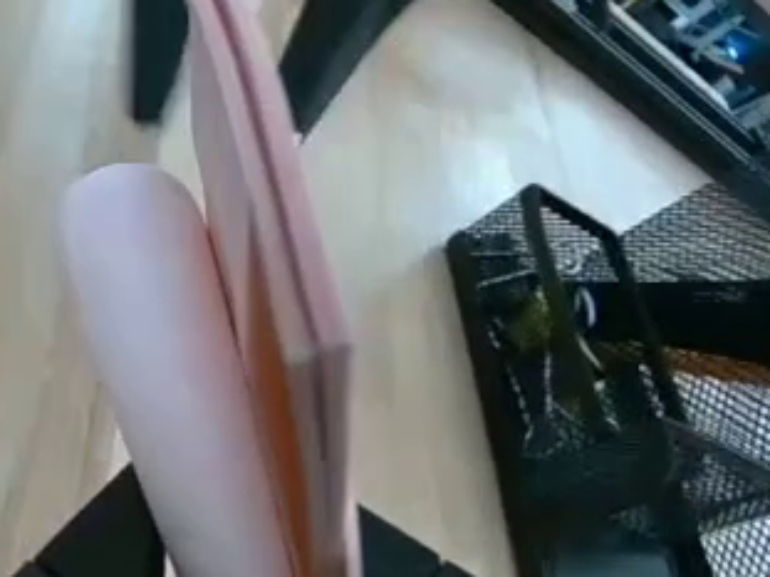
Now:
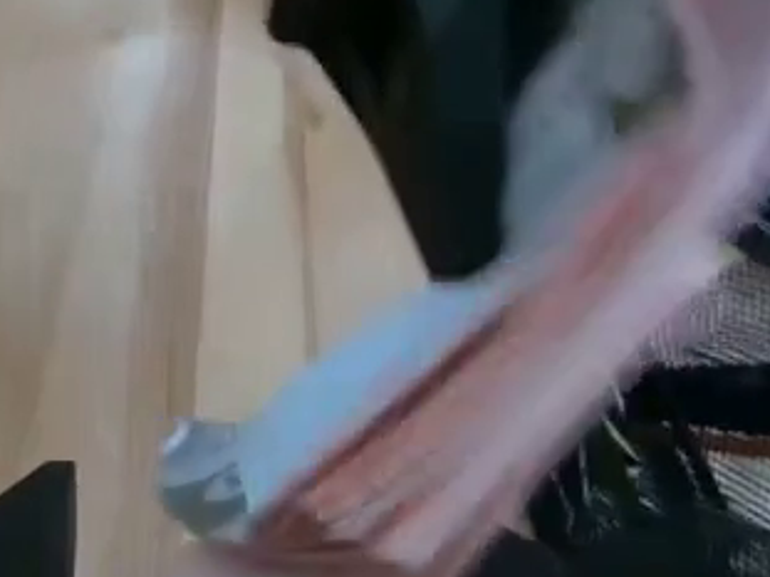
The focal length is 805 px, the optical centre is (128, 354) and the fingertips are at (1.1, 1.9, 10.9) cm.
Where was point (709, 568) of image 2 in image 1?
[668, 486]
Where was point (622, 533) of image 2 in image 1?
[582, 448]
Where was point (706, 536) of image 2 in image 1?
[672, 452]
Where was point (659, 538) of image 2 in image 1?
[625, 452]
